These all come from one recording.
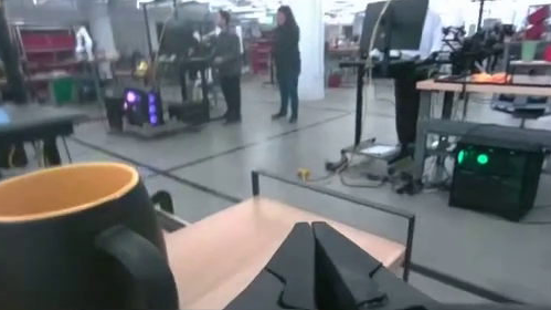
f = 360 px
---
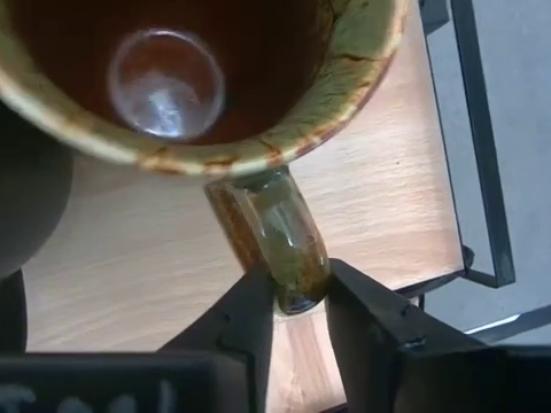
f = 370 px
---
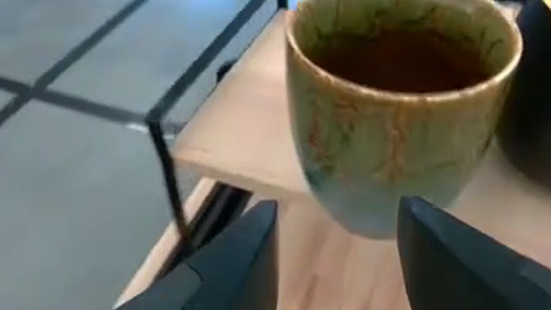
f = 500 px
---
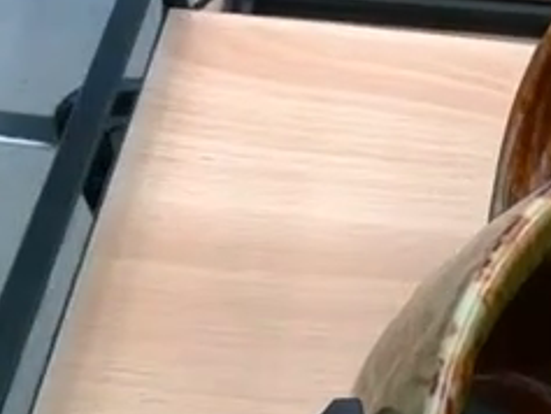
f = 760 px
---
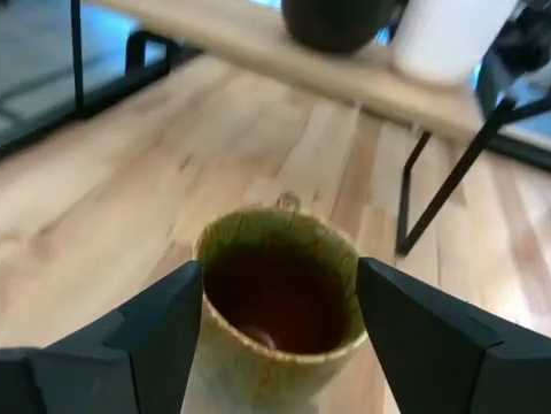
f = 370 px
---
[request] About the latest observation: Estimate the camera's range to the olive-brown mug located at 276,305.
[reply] The olive-brown mug located at 276,305 sits 0.25 m from the camera.
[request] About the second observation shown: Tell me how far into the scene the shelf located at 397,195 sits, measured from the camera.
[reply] The camera is separated from the shelf located at 397,195 by 0.21 m.
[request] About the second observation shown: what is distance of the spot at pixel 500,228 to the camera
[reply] The range from the camera to the spot at pixel 500,228 is 0.20 m.
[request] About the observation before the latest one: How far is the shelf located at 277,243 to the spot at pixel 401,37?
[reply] A string stretched from the shelf located at 277,243 to the spot at pixel 401,37 would measure 0.10 m.
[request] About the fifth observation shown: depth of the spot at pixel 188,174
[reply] Measured from the camera, the spot at pixel 188,174 is 0.42 m away.
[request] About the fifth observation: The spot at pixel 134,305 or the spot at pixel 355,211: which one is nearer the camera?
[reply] Between the spot at pixel 134,305 and the spot at pixel 355,211, the one more in the foreground is the spot at pixel 134,305.
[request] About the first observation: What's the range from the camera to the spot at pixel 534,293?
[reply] The spot at pixel 534,293 appears at a camera distance of 1.71 m.
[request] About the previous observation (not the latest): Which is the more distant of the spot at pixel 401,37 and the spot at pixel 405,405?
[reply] From the camera's viewpoint, the farther of the spot at pixel 401,37 and the spot at pixel 405,405 is the spot at pixel 401,37.
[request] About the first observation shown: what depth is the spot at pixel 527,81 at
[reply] The spot at pixel 527,81 is at a depth of 2.53 m.
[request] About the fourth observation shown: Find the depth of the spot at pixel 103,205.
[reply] The camera depth at the spot at pixel 103,205 is 0.25 m.
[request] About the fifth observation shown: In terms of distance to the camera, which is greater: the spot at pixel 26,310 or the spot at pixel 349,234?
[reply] Of the spot at pixel 26,310 and the spot at pixel 349,234, the one sitting further away is the spot at pixel 349,234.
